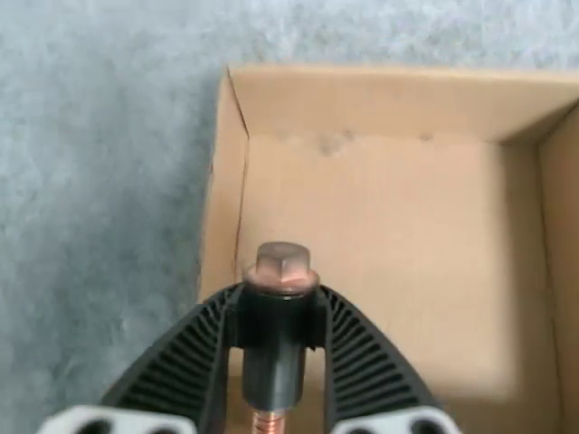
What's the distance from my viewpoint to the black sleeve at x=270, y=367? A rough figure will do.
Close to 0.11 m.
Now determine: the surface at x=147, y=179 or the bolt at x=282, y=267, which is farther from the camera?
The surface at x=147, y=179, it's more distant.
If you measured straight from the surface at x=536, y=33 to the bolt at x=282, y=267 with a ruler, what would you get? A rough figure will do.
Roughly 0.21 m.
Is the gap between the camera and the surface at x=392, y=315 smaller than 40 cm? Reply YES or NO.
YES
